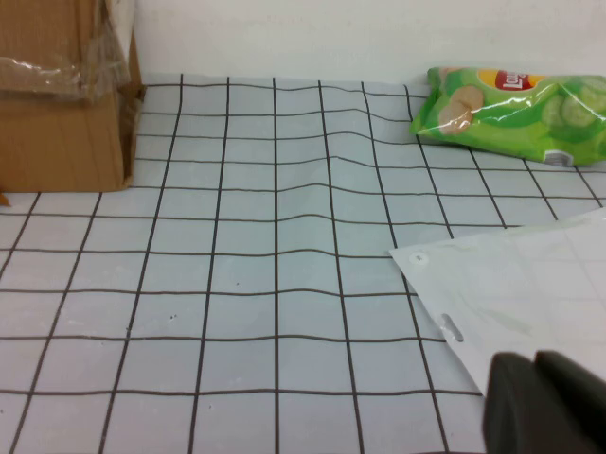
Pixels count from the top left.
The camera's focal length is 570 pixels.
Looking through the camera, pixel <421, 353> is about 0.357 m away.
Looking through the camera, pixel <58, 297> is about 0.355 m away.
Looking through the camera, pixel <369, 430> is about 0.315 m away.
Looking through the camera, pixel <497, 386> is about 0.109 m away.
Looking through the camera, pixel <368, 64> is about 0.564 m away.
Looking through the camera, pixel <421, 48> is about 0.557 m away.
